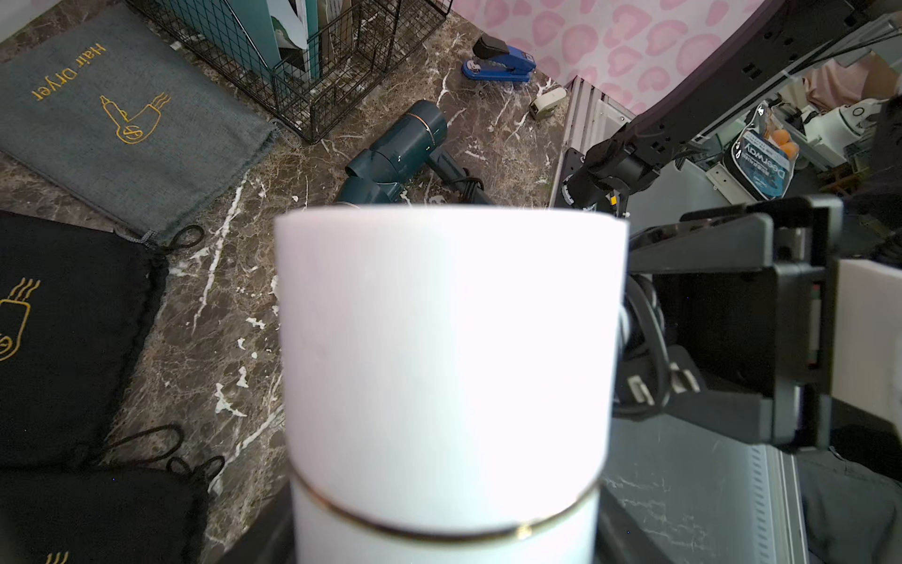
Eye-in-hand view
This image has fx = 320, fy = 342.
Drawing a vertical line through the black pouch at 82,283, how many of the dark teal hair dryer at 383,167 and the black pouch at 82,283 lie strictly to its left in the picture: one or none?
none
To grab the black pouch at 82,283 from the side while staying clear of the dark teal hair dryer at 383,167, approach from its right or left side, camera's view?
left
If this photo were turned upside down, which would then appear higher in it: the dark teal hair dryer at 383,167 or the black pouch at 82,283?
the black pouch
